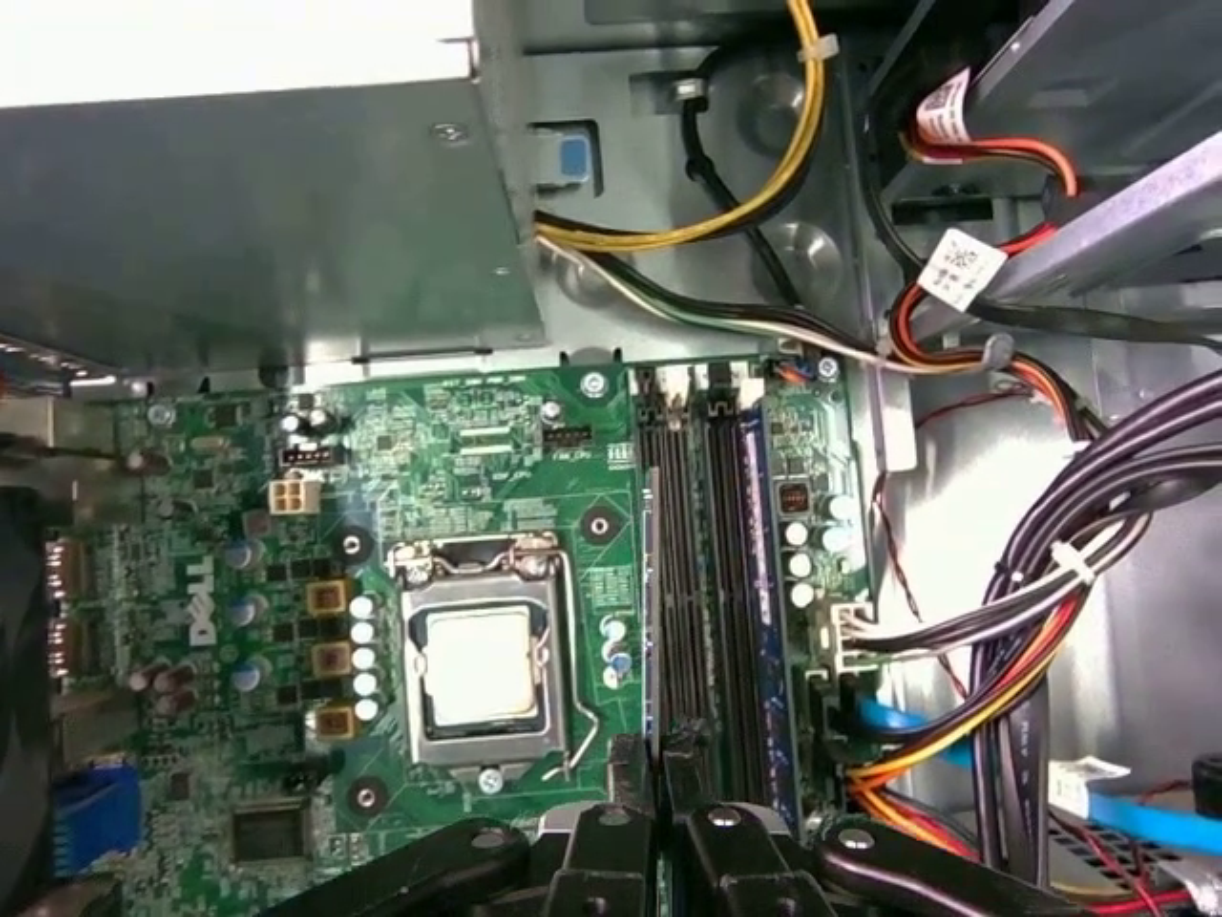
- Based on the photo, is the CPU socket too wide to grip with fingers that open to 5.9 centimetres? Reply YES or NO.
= NO.
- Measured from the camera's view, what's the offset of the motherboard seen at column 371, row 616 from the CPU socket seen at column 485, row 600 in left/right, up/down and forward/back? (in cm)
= 3.5 left, 0.5 down, 0.1 forward
